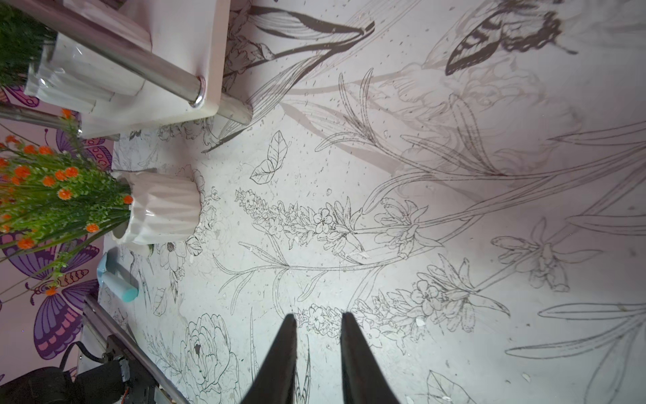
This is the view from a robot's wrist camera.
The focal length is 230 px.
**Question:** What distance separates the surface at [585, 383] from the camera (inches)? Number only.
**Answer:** 4.8

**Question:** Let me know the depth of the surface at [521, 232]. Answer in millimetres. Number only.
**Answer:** 140

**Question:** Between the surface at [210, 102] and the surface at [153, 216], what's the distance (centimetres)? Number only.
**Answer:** 15.6

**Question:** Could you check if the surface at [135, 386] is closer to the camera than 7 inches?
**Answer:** no

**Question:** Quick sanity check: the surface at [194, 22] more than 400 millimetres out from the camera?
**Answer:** no

